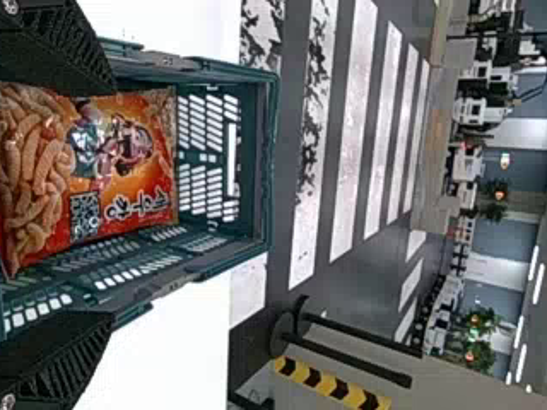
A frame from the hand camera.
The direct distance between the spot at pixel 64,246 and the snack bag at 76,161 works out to 3.2 inches.
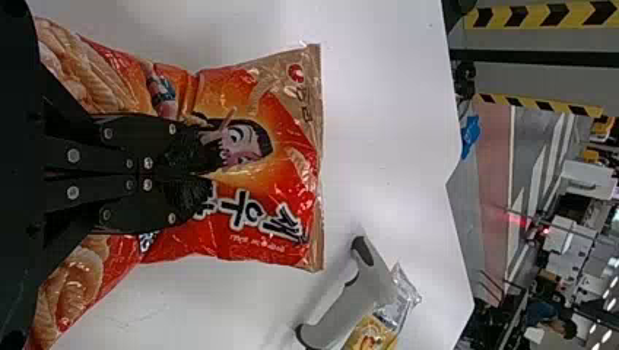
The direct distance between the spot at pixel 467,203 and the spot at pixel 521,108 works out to 55.1 inches.
